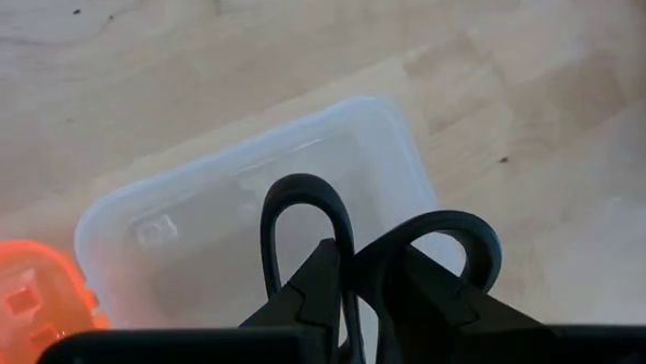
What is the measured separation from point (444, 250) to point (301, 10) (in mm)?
147

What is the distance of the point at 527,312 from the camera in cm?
21.2

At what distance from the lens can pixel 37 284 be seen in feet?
0.44

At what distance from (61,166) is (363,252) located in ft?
0.41

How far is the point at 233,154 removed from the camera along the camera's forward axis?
160 mm

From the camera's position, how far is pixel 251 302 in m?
0.16

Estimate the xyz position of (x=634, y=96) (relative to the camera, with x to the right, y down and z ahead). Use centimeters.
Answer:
(22.9, -6.3, 25.4)

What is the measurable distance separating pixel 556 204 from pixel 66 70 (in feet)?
0.90

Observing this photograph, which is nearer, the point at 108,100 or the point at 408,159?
the point at 108,100

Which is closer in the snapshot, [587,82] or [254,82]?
[254,82]

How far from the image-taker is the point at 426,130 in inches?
7.63

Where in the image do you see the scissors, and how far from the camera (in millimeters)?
(374,250), 93 millimeters

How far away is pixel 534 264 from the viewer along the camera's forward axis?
0.22 metres

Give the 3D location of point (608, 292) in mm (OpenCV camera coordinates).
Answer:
(197, 76, 236)

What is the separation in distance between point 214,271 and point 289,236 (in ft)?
0.12

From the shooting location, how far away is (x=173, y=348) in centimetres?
3.4

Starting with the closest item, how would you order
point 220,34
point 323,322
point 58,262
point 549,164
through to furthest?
1. point 323,322
2. point 58,262
3. point 220,34
4. point 549,164

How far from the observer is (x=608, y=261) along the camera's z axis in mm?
238
